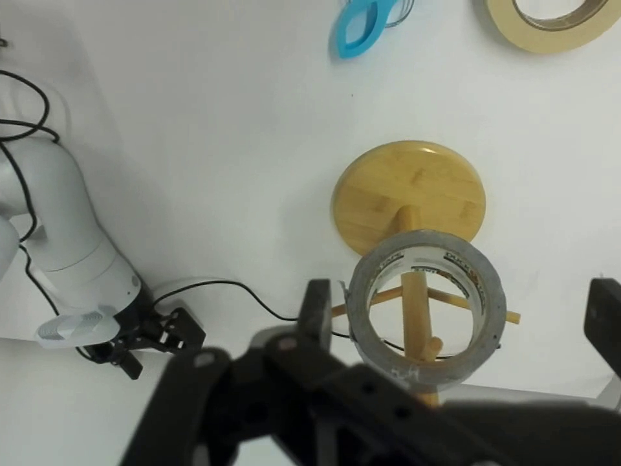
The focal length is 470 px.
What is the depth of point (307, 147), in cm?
47.6
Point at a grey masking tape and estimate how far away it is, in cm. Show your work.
Location: (431, 251)
Opposite edges: (369, 253), (480, 364)
Span in pixels = √((480 - 369)² + (364 - 253)²) = 157 px
Actual span ≈ 10.2 cm
Depth = focal length · actual span / span in pixels = 470 · 10.2 / 157 = 30.5 cm
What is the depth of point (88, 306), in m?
0.522
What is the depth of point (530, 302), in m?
0.617
